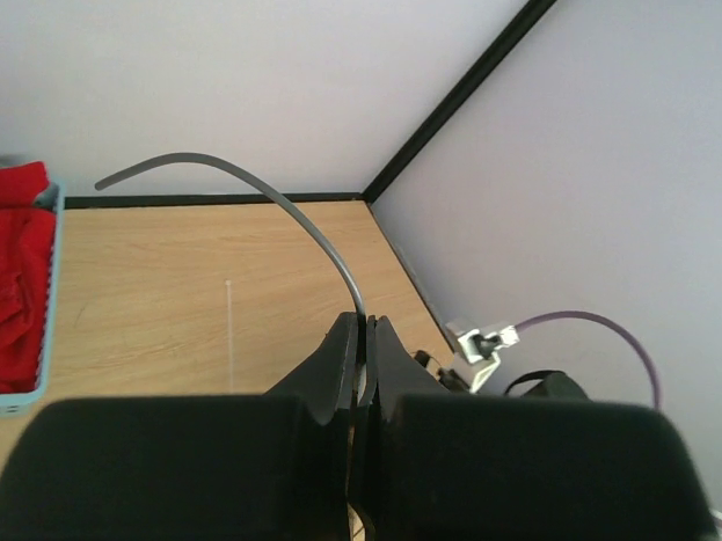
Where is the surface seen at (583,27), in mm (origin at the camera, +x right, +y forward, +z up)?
(384, 777, 420)

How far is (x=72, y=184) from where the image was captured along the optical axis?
0.658 m

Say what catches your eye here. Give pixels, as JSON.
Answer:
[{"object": "grey wire", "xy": [246, 175]}]

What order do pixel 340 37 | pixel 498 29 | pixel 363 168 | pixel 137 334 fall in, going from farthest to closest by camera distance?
pixel 363 168 > pixel 498 29 > pixel 340 37 > pixel 137 334

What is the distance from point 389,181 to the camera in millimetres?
1100

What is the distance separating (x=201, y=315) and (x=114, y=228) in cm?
18.3

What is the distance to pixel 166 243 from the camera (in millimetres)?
708

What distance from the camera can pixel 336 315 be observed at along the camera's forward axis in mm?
828

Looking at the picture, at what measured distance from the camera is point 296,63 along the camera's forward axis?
2.222 ft

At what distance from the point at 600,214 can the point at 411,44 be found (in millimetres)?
441

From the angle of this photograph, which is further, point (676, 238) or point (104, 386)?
point (676, 238)

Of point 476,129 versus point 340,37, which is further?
point 476,129

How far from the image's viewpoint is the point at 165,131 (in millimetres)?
661

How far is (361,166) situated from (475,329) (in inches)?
25.38

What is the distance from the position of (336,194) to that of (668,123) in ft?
2.151

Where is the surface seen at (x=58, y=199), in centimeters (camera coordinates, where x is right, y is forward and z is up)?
(-37.5, 55.8, 8.8)

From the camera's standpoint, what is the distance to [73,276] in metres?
0.600

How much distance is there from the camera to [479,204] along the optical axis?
952 mm
